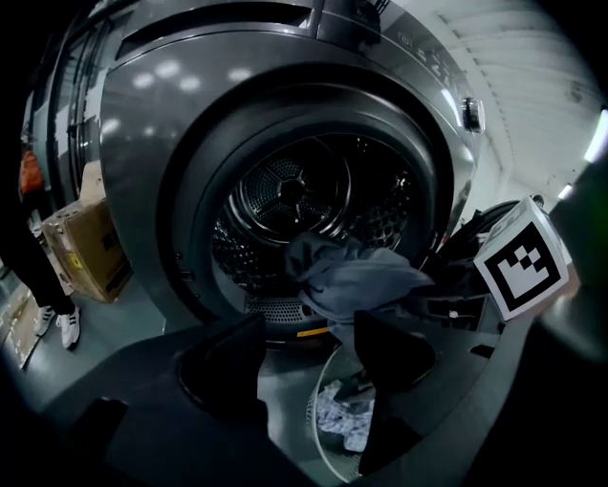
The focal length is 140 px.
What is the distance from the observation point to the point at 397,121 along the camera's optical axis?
0.109 meters

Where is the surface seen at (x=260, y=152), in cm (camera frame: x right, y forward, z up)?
(-3.7, 10.9, 7.7)

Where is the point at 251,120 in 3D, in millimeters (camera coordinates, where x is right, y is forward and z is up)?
(-42, 90, 97)

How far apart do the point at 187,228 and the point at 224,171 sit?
0.230 feet

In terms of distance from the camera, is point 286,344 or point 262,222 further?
point 262,222

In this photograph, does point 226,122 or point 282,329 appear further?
point 282,329

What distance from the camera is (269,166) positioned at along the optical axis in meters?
0.515

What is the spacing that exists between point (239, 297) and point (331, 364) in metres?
0.235

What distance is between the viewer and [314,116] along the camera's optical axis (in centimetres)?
9.9

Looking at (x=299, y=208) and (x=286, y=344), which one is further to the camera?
(x=299, y=208)

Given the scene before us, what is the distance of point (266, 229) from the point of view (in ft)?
2.112

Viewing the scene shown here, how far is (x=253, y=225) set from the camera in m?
0.611

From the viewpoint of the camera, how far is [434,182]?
165 millimetres

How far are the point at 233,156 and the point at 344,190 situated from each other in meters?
0.580

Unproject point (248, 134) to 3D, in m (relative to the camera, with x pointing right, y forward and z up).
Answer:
(-0.046, 0.097, 0.088)

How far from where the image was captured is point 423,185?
0.167 meters

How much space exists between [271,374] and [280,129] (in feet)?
2.051

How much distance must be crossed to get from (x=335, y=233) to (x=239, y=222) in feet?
1.415

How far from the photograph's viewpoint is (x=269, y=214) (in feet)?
2.019

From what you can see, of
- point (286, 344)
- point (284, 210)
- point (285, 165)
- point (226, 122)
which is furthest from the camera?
point (284, 210)

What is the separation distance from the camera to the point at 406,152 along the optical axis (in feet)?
0.441

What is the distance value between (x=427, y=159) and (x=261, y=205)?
1.852ft

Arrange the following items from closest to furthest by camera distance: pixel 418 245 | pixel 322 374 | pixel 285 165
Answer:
pixel 322 374
pixel 418 245
pixel 285 165
